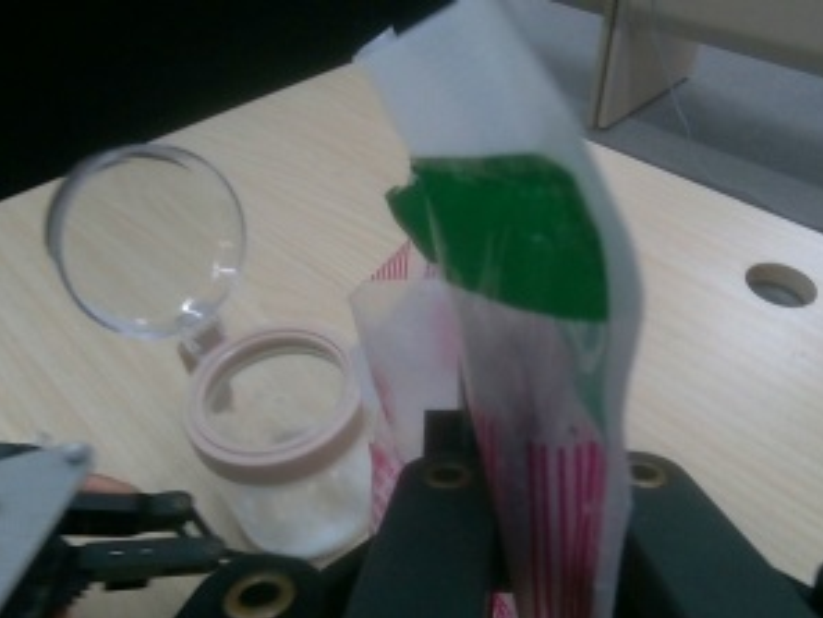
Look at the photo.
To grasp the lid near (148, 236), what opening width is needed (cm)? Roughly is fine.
8

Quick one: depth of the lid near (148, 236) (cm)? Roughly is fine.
25

